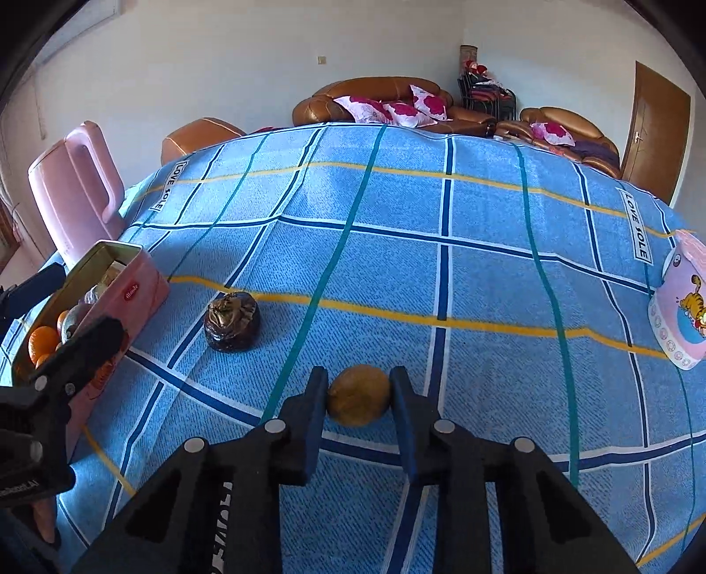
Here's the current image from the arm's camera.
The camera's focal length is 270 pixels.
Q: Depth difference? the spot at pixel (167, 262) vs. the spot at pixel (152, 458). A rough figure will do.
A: Approximately 13 centimeters
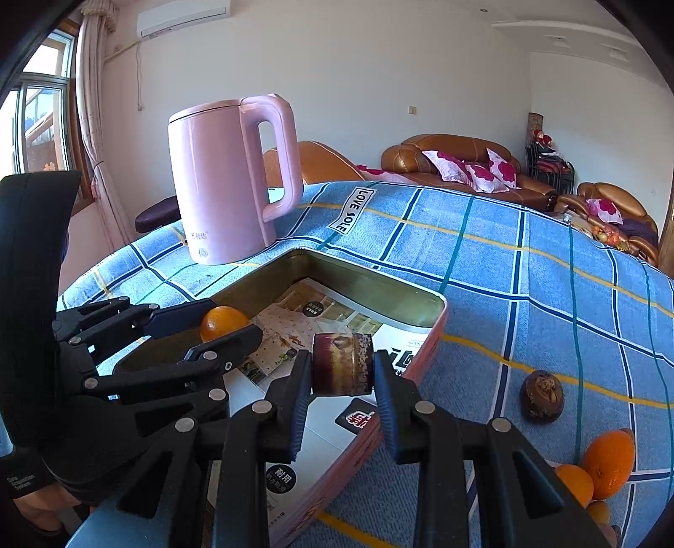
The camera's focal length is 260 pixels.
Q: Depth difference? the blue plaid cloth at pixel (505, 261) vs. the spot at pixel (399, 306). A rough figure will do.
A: Approximately 5 centimeters
